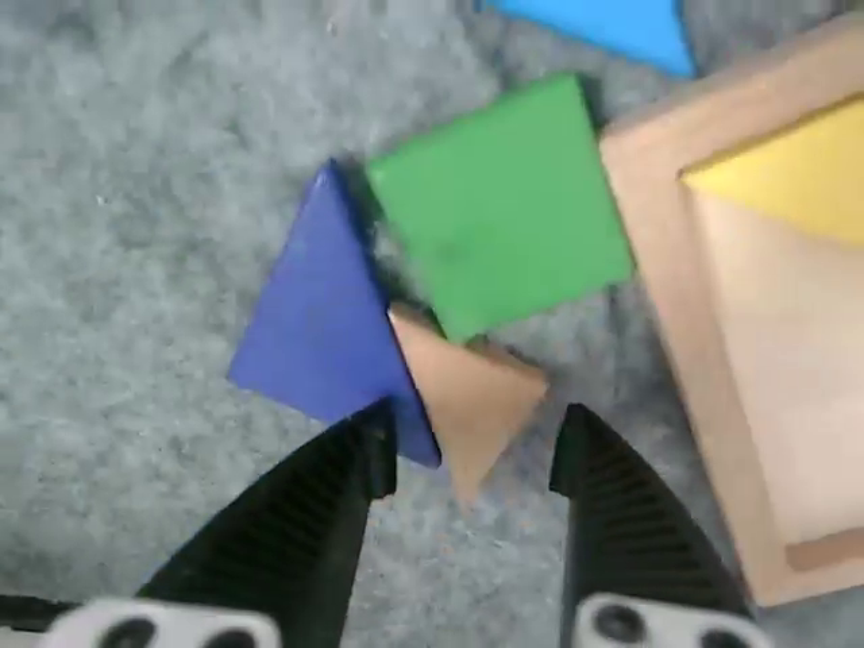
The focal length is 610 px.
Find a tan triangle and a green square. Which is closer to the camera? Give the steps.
Tan triangle: pixel (481, 394), depth ≈ 12.0 cm
Green square: pixel (500, 203), depth ≈ 9.9 cm
Compare the depths: 9.9 < 12.0
Answer: green square
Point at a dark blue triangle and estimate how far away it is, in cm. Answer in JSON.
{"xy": [319, 351], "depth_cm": 11.8}
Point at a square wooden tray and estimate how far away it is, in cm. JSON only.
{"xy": [739, 107], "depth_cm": 9.6}
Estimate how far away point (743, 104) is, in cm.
9.6
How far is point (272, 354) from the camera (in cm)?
11.9
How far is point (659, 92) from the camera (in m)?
0.103
